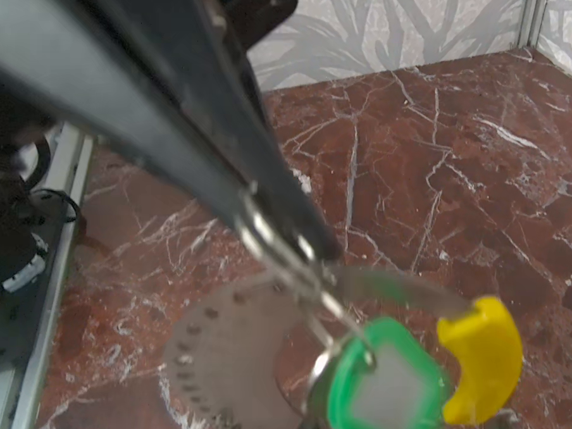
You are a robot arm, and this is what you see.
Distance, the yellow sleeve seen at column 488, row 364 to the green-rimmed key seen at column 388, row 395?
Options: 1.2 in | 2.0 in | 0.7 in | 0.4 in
1.2 in
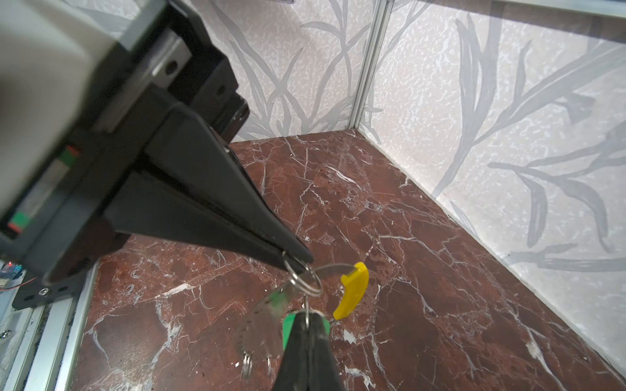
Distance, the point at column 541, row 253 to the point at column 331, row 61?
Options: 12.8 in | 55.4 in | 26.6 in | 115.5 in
26.6 in
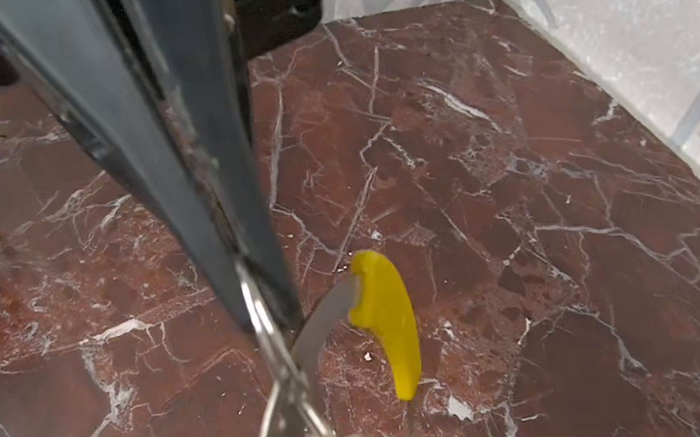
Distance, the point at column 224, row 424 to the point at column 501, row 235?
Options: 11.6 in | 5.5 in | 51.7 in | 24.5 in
11.6 in
